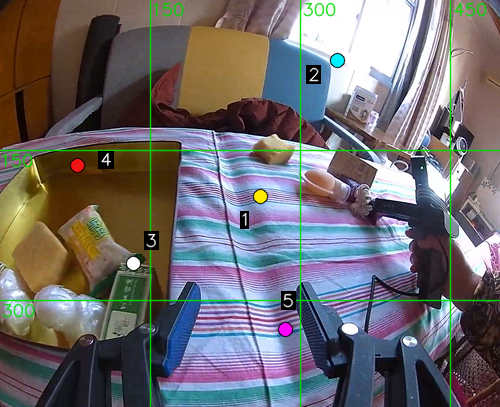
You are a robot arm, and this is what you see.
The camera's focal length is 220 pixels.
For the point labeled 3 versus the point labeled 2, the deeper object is the point labeled 2.
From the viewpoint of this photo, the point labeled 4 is 267 mm away.
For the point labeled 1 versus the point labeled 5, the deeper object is the point labeled 1.
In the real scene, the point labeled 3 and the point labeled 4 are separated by 248 mm, point to point.
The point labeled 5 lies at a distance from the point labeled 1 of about 190 mm.
